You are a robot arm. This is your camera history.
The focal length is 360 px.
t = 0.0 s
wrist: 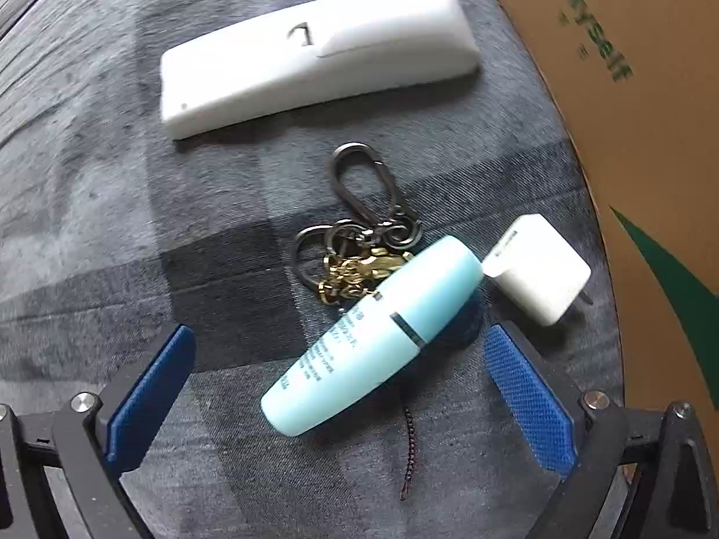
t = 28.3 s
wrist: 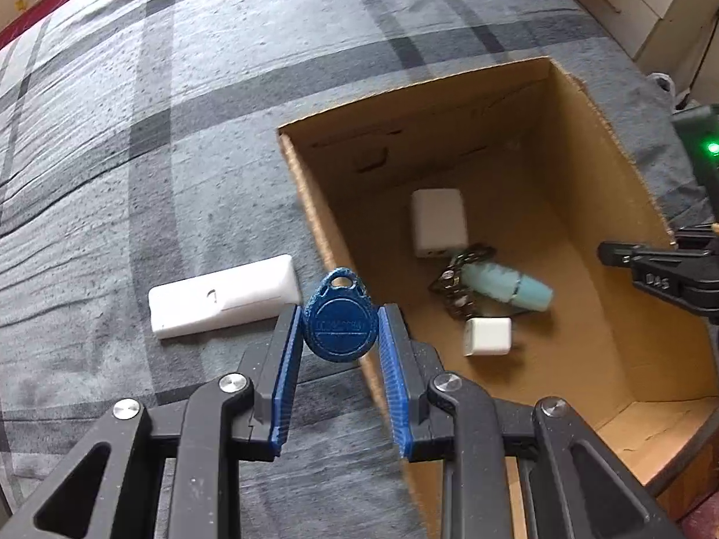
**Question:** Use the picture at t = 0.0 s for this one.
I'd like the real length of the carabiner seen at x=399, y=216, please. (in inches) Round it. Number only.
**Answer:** 2

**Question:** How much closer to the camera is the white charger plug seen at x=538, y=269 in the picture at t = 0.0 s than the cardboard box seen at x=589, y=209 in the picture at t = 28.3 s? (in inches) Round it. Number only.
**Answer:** 5

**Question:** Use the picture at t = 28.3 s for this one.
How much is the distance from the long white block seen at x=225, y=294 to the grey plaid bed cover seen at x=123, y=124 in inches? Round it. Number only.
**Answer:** 10

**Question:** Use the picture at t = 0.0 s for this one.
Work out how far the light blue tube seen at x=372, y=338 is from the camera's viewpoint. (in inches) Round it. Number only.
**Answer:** 4

